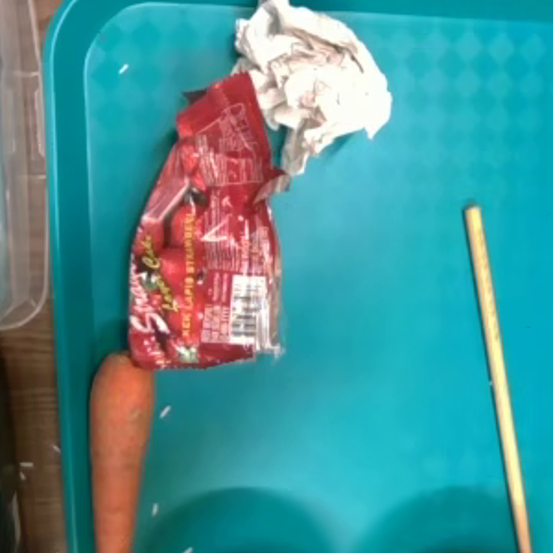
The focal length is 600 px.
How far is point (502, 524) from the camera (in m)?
0.346
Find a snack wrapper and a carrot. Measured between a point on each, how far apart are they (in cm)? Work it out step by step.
Snack wrapper: at (205, 262), depth ≈ 28.0 cm
Carrot: at (122, 386), depth ≈ 27.7 cm
Difference across the image ≈ 6.9 cm
Depth difference = 28.0 − 27.7 = 0.3 cm
Straight-line distance = √(difference across the image² + depth difference²) = √(6.9² + 0.3²) = 6.9 cm
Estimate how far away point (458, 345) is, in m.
0.326
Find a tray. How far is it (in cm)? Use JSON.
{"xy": [323, 465], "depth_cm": 32.5}
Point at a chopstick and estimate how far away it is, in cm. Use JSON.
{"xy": [474, 223], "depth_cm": 31.6}
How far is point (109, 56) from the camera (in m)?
0.280
